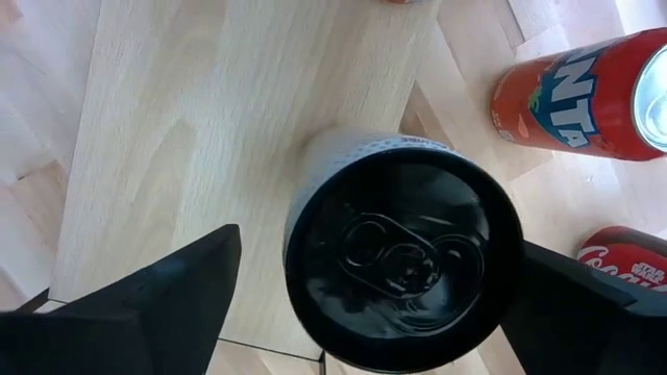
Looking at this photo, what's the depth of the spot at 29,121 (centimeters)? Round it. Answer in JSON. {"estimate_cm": 25}
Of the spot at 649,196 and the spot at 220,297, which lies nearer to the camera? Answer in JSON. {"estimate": "spot at 220,297"}
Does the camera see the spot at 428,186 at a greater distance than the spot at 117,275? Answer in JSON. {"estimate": false}
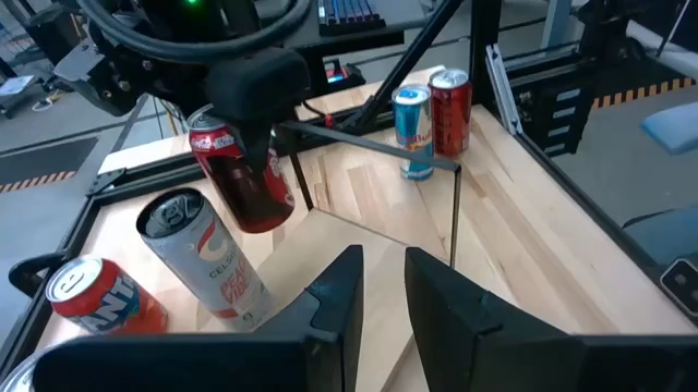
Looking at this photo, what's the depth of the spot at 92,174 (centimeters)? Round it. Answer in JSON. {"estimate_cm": 230}
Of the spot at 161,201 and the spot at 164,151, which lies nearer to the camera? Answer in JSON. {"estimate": "spot at 161,201"}
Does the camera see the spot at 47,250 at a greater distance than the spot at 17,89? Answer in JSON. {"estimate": false}
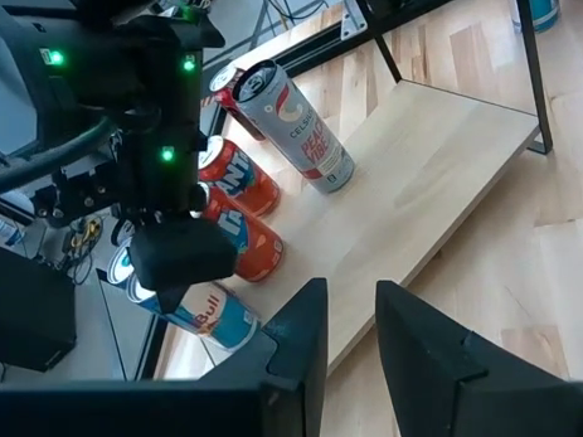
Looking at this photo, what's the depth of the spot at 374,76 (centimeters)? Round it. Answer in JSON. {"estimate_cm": 63}
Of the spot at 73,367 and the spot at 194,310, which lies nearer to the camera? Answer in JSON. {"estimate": "spot at 194,310"}
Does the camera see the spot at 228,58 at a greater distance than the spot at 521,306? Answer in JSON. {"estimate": true}
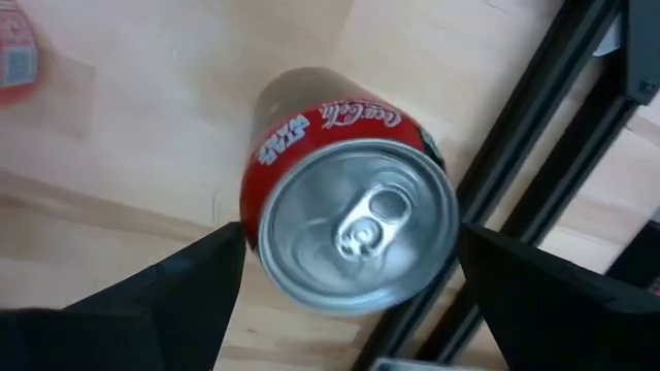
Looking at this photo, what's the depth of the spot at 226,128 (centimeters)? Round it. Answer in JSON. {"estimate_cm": 19}
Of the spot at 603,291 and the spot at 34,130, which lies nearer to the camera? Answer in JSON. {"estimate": "spot at 603,291"}
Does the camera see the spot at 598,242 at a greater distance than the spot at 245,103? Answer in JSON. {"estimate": true}
